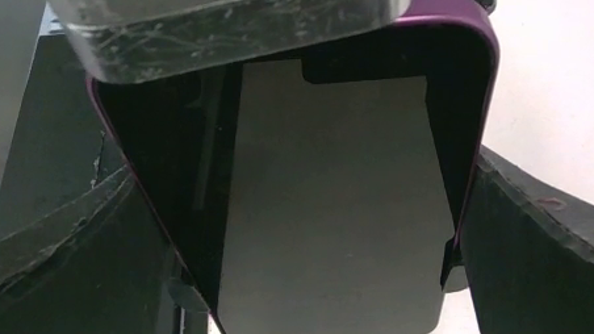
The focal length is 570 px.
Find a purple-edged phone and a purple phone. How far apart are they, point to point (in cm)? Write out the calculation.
Purple-edged phone: at (302, 150), depth ~ 11.2 cm
Purple phone: at (179, 124), depth ~ 10.3 cm
Offset across the image ~ 2.3 cm
Depth offset = 11.2 - 10.3 = 0.9 cm
Straight-line distance = sqrt(offset across the image**2 + depth offset**2) = sqrt(2.3**2 + 0.9**2) = 2.5 cm
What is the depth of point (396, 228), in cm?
13.0
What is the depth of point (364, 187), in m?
0.120
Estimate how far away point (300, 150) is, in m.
0.112
